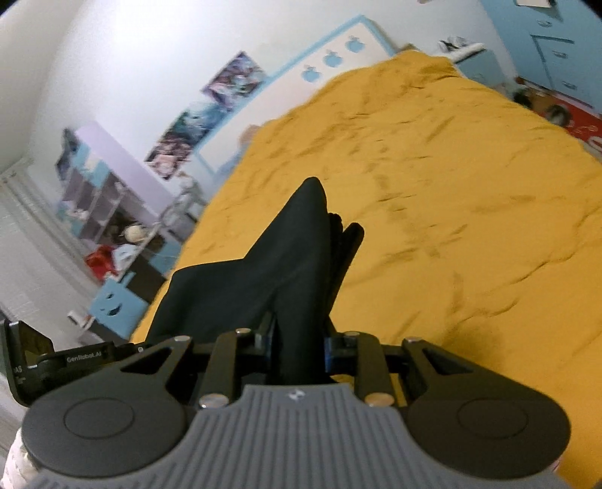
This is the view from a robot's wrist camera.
[request] Estimate depth: pixel [309, 126]. Give it in m.
[reply] 1.25 m
[request] Depth to pixel [73, 152], please. Give it in m.
[reply] 1.90 m
[request] Quick one: pixel [147, 241] nearer the lens than pixel [318, 58]? Return a boolean.
[reply] False
[request] Let me know the depth of pixel [527, 212]. Give it in m.
[reply] 0.28 m
